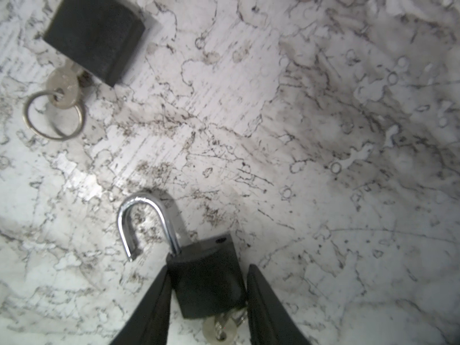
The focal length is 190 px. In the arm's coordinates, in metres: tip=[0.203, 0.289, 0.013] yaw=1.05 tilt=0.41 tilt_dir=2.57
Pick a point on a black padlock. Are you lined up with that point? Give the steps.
Black padlock: at (205, 286)
Going straight down, the gripper lands at: (208, 275)
Offset right in the picture: about -0.001 m
Offset up in the picture: about 0.000 m
Picture right, in the arm's axes = (cos(yaw), sin(yaw)) = (cos(1.05), sin(1.05)) = (0.498, 0.867)
Picture up, in the arm's axes = (-sin(yaw), cos(yaw)) = (-0.867, 0.498)
Move = offset right * picture right + offset up * picture up = -0.001 * (0.498, 0.867) + 0.000 * (-0.867, 0.498) = (0.000, -0.001) m
Goal = tip + move = (0.203, 0.289) + (0.000, -0.001) = (0.203, 0.288) m
Distance to move = sqrt(0.000^2 + (-0.001)^2) = 0.001 m
Lined up (within 0.02 m)? 0.001 < 0.02, so yes
